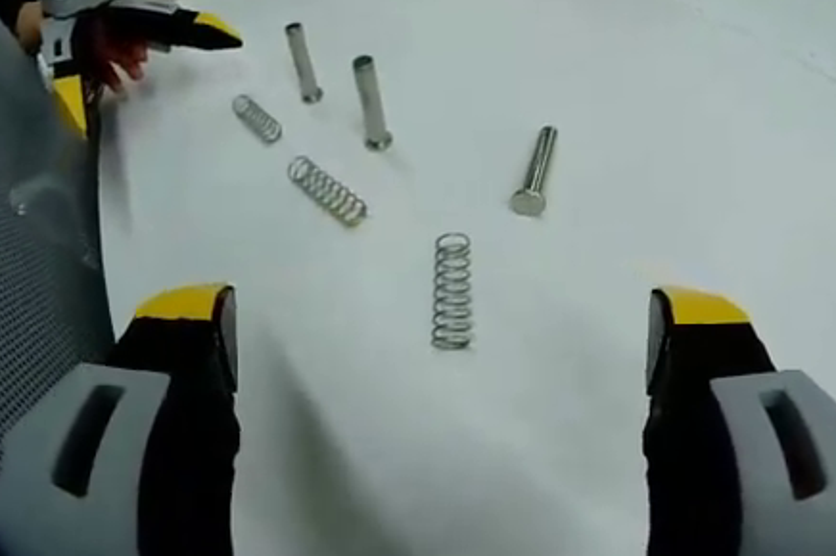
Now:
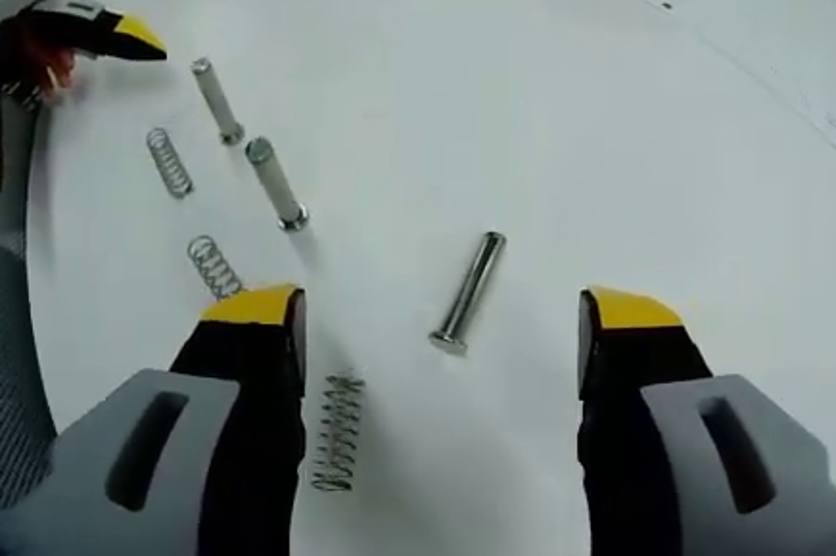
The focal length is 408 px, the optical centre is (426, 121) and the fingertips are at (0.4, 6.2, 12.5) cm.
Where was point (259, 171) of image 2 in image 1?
[360, 83]
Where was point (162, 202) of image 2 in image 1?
[251, 149]
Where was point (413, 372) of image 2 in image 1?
[504, 231]
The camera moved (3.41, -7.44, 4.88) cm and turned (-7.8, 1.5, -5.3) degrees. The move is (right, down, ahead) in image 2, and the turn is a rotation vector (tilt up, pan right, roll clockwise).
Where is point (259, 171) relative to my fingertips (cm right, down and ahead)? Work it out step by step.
In image 1: (360, 83)
Lens distortion: small
Corrected for the turn = (360, 83) rotated by (7.8, -1.5, 5.3) degrees = (354, 19)
Disparity in y = 19 - 171 = -152 px
Pixels from centre = 19 - 121 = -102 px
Depth = (focal length · move down - pixels from centre · move ahead) / disparity = (408 · (-7.44) - (-102) · 4.88) / (-152) = (-3035.52 - (-497.76)) / (-152) = -2537.76 / (-152) = 16.7 cm
Right of the camera ≈ -7.3 cm
Down from the camera ≈ 2.2 cm
From the fingertips = (right, down, depth) - fingertips = (-7.3, 2.2, 16.7) - (0.4, 6.2, 12.5) = (-7.7, -4.0, 4.2) cm
If I closed now, would that point be between the fingertips? no
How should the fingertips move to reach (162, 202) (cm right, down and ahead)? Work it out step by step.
In image 1: (251, 149)
Lens distortion: too large to triangulate
Depth ≈ 20.1 cm
Right of the camera ≈ -15.6 cm
Down from the camera ≈ 4.8 cm
From the fingertips = (right, down, depth) - fingertips = (-15.6, 4.8, 20.1) - (0.4, 6.2, 12.5) = (-16.0, -1.4, 7.6) cm
If I closed now, would that point be between the fingertips? no
